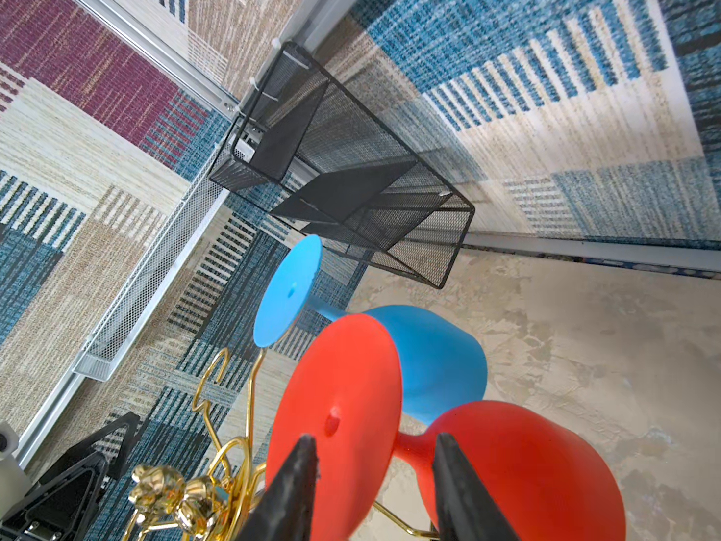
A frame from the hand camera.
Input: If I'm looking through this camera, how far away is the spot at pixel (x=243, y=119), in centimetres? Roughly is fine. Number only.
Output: 59
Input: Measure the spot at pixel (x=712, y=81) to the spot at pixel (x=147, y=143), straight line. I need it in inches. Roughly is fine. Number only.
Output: 30
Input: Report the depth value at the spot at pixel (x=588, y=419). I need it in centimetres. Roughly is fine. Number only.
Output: 32
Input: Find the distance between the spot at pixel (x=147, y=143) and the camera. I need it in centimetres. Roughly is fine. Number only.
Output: 63
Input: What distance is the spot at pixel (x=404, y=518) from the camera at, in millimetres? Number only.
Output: 419
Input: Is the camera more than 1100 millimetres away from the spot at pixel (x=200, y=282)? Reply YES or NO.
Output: NO
